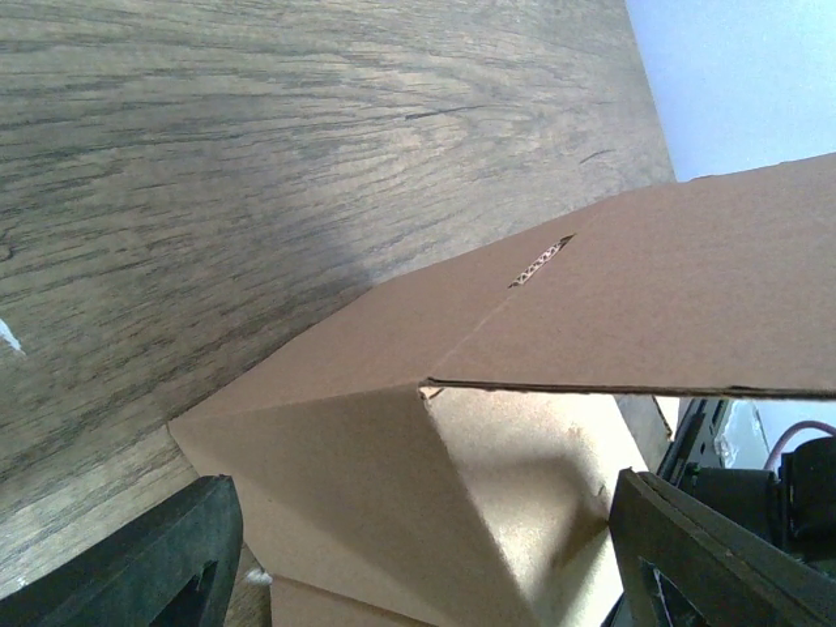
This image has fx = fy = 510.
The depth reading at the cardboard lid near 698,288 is seventy-five millimetres.
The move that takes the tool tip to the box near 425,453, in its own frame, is zero millimetres left, nineteen millimetres up and eight millimetres back.
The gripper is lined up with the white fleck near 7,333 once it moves one hundred six millimetres left and fourteen millimetres up.
